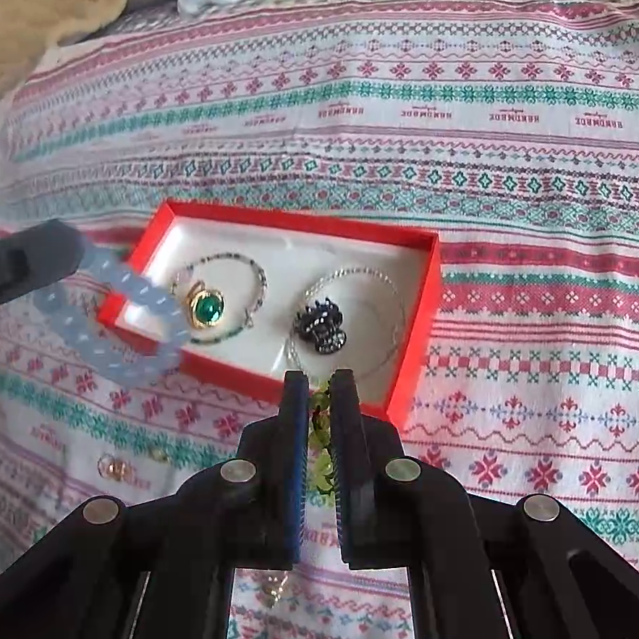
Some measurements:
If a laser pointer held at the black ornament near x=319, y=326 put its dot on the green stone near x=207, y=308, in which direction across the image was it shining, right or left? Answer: left
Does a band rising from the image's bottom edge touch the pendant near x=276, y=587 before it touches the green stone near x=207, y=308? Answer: yes
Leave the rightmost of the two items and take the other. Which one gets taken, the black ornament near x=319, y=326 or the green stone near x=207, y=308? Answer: the green stone
